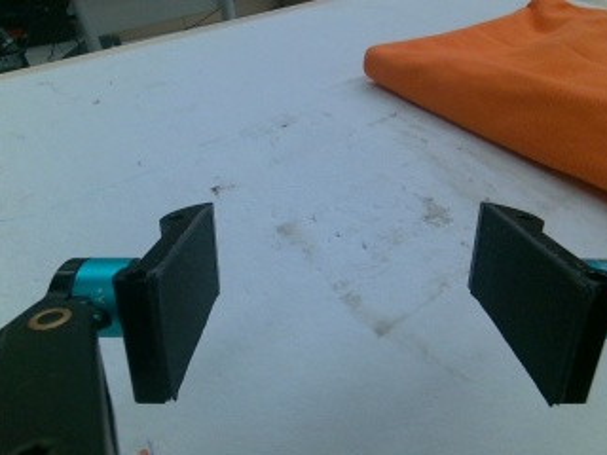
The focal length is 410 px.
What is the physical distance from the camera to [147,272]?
7.4 cm

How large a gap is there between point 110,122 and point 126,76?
79mm

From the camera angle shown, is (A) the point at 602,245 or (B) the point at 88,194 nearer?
(A) the point at 602,245

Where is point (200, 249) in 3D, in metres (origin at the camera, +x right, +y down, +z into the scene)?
(-0.024, 0.005, 0.096)

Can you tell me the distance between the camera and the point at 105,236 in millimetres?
204

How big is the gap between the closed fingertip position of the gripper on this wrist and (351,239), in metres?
0.09

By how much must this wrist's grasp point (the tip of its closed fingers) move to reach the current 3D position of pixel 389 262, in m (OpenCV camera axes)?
(0.028, 0.014, 0.074)

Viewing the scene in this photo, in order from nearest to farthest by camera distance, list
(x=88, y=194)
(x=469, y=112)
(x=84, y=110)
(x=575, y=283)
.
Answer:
(x=575, y=283)
(x=88, y=194)
(x=469, y=112)
(x=84, y=110)

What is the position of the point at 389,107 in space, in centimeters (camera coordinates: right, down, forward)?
(6.2, -8.6, 29.3)

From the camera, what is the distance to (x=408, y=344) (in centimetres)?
15.6

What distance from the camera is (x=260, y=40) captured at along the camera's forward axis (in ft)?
1.32

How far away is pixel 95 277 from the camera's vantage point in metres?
0.08

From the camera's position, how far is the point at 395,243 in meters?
0.20

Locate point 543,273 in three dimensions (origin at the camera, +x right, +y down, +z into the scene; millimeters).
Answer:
(48, 9, 81)

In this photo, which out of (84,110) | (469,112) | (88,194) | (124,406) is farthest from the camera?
(84,110)

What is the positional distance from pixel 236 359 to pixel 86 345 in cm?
9.7

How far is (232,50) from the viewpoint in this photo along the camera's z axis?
0.38m

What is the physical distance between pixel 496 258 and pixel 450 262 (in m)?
0.09

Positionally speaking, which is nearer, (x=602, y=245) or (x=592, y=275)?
(x=592, y=275)

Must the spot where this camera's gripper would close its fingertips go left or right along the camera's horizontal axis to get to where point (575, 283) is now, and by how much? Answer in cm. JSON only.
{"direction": "right", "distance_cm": 3.7}

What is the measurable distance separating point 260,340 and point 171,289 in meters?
0.09

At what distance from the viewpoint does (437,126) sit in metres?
0.27

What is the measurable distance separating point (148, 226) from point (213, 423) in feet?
0.35

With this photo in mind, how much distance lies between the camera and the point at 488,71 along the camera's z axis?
0.25 m

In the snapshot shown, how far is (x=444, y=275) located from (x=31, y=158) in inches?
9.94

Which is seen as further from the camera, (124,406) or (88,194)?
(88,194)

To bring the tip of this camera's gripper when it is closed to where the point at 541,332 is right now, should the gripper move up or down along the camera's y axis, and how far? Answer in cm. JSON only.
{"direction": "down", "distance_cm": 1.9}
